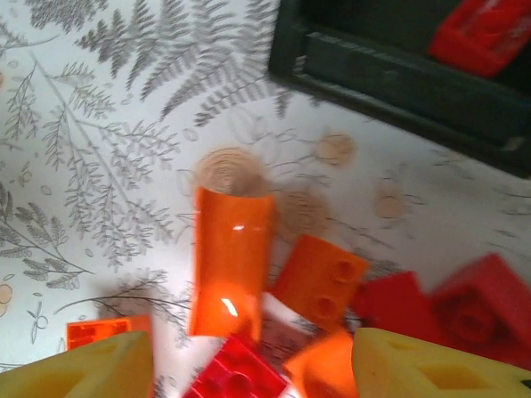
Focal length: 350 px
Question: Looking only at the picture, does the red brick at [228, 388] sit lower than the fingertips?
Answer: yes

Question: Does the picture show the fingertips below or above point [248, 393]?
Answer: above

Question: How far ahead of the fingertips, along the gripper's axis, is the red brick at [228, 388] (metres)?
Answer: 0.030 m

